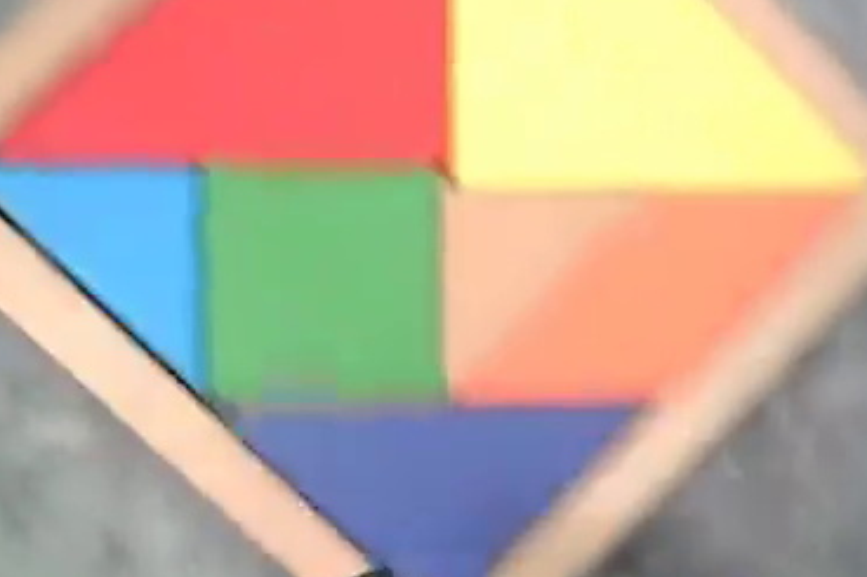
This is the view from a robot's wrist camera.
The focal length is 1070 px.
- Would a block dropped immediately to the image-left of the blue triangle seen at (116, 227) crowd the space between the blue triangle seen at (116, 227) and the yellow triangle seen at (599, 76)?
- No.
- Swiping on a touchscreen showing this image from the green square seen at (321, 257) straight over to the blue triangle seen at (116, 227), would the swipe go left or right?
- Left.
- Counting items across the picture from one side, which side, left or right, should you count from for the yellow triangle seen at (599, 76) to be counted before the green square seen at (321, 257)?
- Right.
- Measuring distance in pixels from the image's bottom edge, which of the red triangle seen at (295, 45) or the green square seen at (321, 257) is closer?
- The green square.
